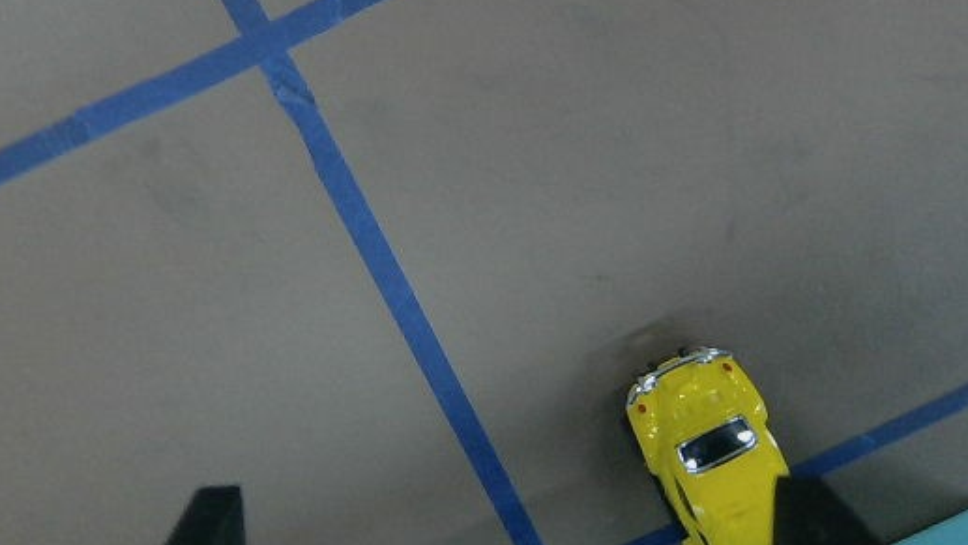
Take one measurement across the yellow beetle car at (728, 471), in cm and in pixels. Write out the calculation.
Physical span ≈ 3.8 cm
Endpoints: (665, 499), (779, 449)
Span in the image = √((779 − 665)² + (499 − 449)²) = 124 px
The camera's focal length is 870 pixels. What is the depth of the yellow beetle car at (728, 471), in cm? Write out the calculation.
Depth = focal length × physical span / span in the image = 870 × 3.8 / 124 = 26.7 cm
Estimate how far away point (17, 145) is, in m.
0.250
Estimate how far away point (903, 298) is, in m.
0.294
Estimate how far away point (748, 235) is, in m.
0.282
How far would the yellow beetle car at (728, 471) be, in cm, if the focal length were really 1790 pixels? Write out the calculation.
Depth = focal length × physical span / span in the image = 1790 × 3.8 / 124 = 54.9 cm
